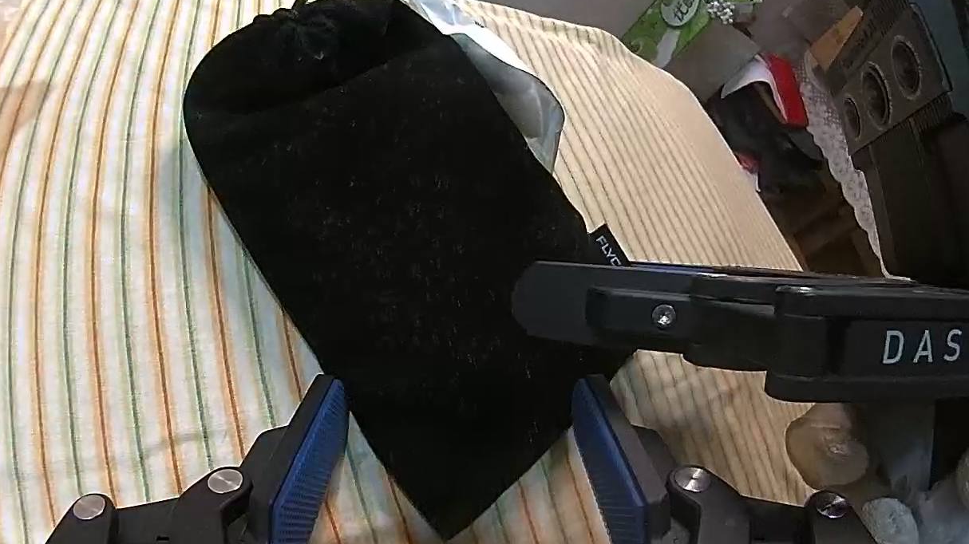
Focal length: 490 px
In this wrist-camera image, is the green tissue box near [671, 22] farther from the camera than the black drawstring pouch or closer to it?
farther
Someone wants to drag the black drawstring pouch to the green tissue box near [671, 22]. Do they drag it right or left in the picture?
right
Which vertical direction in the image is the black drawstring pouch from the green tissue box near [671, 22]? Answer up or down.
down
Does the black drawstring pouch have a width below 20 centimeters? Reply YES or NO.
YES
